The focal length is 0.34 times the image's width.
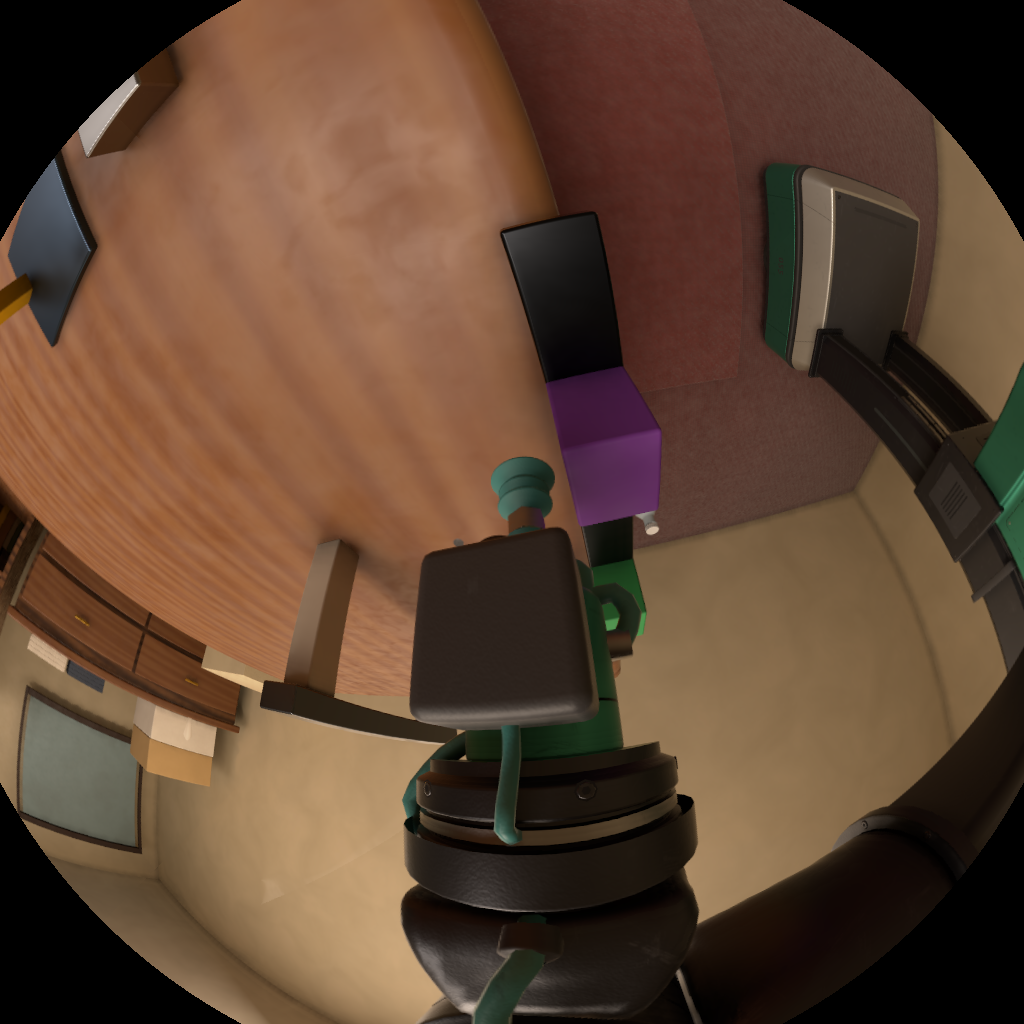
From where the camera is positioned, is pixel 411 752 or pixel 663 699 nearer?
pixel 663 699

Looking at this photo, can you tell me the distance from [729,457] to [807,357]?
0.613m

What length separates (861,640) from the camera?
943mm

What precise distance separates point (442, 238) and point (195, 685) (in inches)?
97.53

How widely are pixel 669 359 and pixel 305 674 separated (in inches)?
41.53

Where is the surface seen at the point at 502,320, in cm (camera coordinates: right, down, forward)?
(-0.4, -9.0, 14.7)

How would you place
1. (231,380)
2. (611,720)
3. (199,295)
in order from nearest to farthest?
(611,720)
(199,295)
(231,380)

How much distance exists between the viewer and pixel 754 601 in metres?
1.282

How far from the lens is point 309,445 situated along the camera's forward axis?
0.644 ft

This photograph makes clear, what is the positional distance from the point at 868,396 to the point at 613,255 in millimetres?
667

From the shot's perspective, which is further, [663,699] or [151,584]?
[663,699]

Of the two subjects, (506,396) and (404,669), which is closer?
(506,396)

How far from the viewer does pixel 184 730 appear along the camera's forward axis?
44.45 inches

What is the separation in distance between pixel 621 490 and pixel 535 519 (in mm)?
50

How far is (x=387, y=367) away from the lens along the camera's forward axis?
162 mm

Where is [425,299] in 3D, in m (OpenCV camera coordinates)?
(-0.040, -0.097, 0.136)

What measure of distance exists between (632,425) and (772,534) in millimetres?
1836

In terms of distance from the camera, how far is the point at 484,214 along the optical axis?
0.352 ft

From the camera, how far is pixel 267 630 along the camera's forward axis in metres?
0.477

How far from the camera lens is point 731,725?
101.1 cm

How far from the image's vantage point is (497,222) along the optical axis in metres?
0.110

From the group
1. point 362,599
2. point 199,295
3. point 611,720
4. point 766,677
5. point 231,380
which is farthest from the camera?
point 766,677

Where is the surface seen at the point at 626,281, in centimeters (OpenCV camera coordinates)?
(28.3, -56.9, 70.0)
